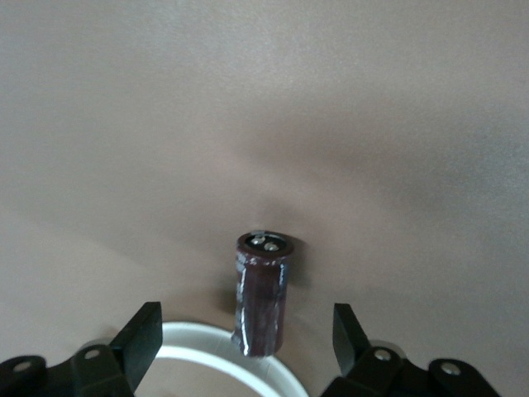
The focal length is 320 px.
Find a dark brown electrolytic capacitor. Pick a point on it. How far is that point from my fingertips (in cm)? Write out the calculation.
Where the fingertips would meet: pixel (247, 323), depth ≈ 16.4 cm
Dark brown electrolytic capacitor: pixel (263, 294), depth ≈ 16.0 cm
Forward = object depth - fingertip depth = 16.0 - 16.4 = -0.4 cm
Right of the fingertips ≈ 0.8 cm
Down from the fingertips ≈ -1.6 cm
Total distance = sqrt(forward^2 + right^2 + down^2) = sqrt((-0.4)^2 + 0.8^2 + (-1.6)^2) = 1.8 cm
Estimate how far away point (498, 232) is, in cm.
15.2
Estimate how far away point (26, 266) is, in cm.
21.9
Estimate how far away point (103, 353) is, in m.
0.107
